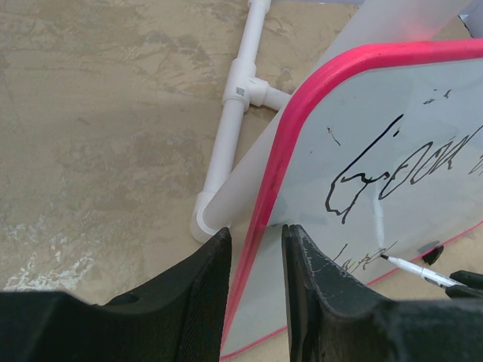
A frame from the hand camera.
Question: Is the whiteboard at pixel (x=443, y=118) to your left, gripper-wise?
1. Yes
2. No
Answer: 2.

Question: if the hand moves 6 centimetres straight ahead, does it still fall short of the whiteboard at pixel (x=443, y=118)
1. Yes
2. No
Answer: 2.

